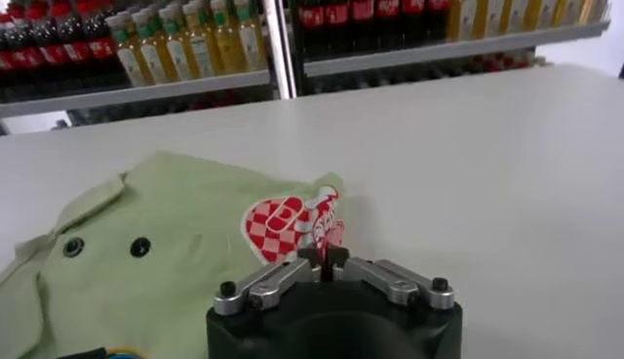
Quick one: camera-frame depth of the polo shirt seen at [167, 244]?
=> 26.3 centimetres
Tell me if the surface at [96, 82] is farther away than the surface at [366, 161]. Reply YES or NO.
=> YES
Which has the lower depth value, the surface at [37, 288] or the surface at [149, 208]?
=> The surface at [37, 288]
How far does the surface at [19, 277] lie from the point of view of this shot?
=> 25.8 centimetres
